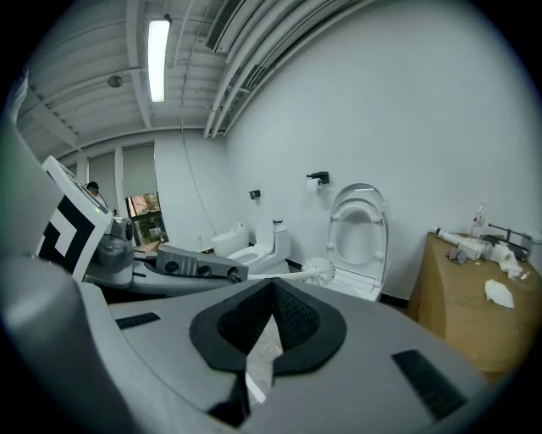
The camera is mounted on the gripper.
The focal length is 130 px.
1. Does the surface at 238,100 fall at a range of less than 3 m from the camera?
yes
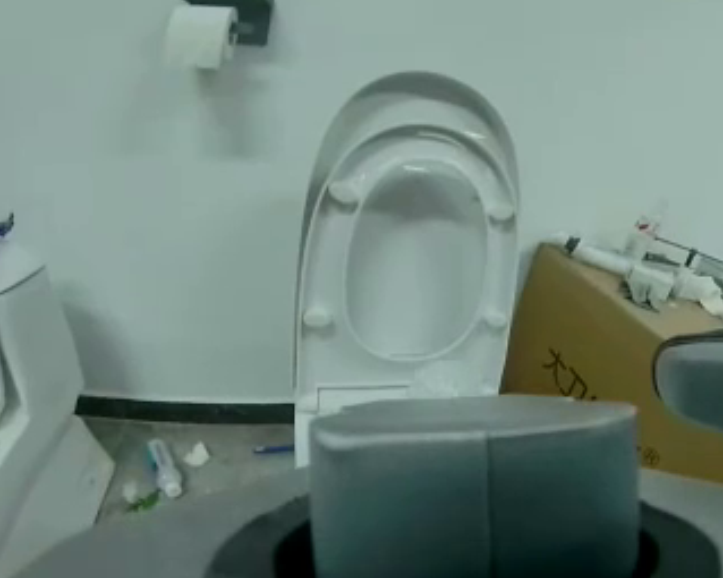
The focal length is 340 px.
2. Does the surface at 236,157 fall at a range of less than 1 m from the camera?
yes
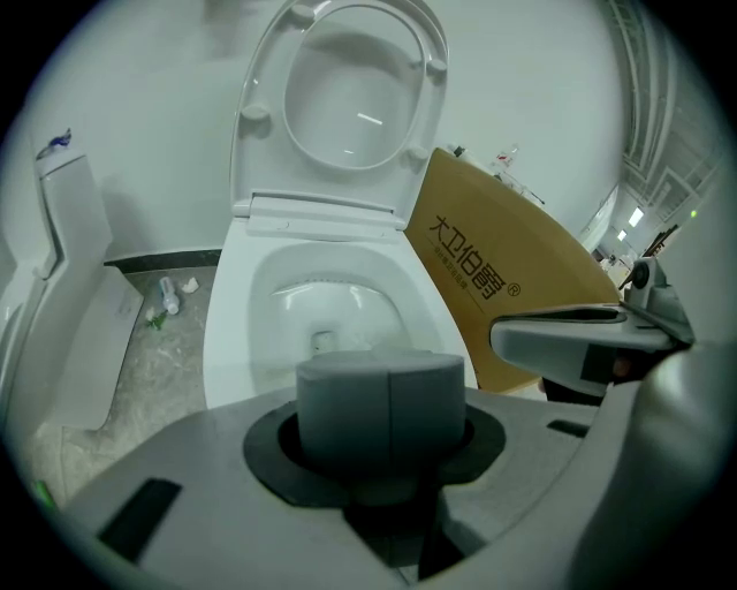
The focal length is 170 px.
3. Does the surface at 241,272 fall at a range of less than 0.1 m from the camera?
no
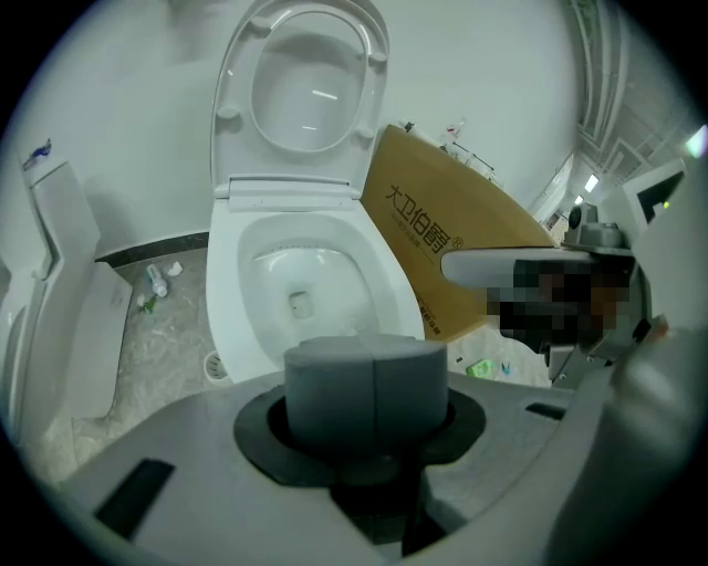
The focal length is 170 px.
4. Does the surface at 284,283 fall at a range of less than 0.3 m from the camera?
no
